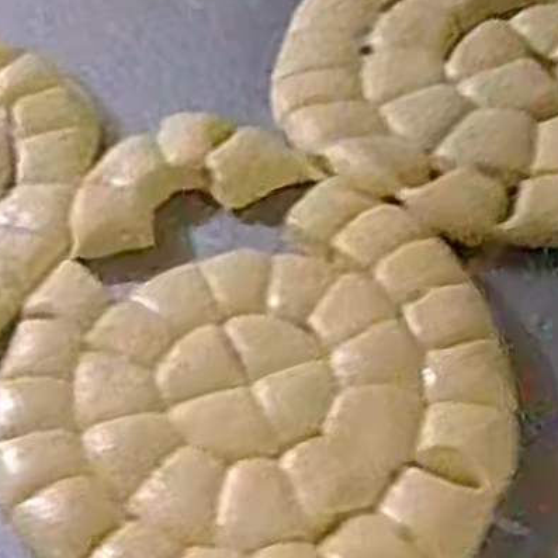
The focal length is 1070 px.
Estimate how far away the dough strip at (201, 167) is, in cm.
62.3
